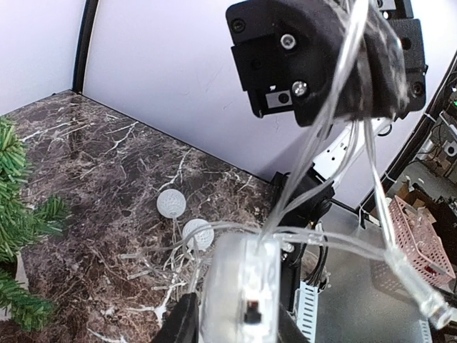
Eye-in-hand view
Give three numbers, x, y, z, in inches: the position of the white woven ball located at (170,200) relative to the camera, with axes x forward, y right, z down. (15.7, -3.4, 1.8)
